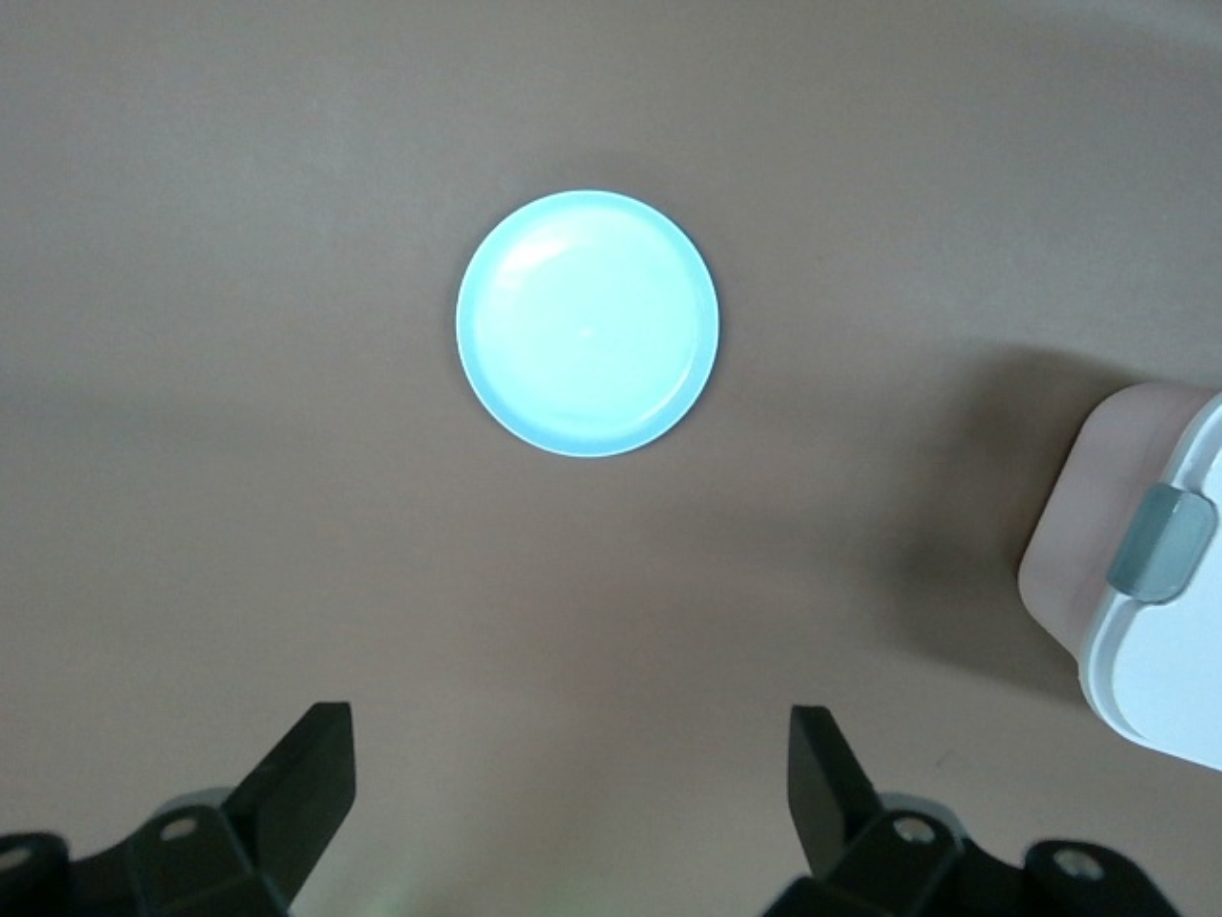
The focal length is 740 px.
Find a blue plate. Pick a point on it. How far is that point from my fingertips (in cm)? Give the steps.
Where the fingertips would meet: at (570, 746), depth ≈ 16.4 cm
Blue plate: at (587, 297), depth ≈ 52.6 cm
Ahead = object depth - fingertip depth = 52.6 - 16.4 = 36.2 cm
Right of the fingertips ≈ -1.1 cm
Down from the fingertips ≈ -18.3 cm
Straight-line distance = √(ahead² + right² + down²) = √(36.2² + (-1.1)² + (-18.3)²) = 40.6 cm
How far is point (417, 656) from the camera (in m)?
0.60
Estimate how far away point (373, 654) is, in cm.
60.2
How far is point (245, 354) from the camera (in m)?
0.55
